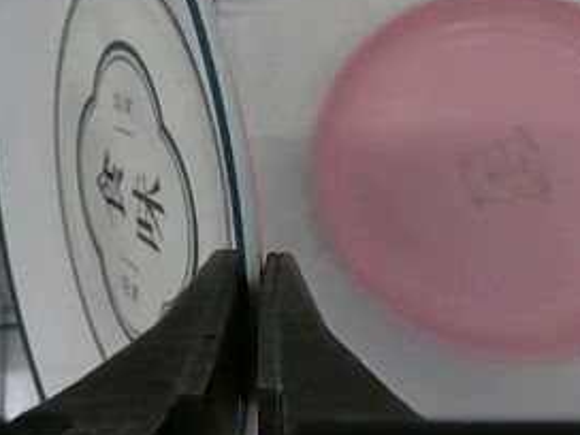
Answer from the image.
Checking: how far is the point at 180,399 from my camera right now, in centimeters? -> Roughly 8.3 centimeters from the viewpoint.
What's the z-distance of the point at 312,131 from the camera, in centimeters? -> Close to 46.7 centimeters.
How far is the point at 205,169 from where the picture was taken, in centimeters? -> Roughly 16.9 centimeters from the viewpoint.
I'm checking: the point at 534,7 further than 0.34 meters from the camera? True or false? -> true
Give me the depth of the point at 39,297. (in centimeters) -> That's 23.7 centimeters.
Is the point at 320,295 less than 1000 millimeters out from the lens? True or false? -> true
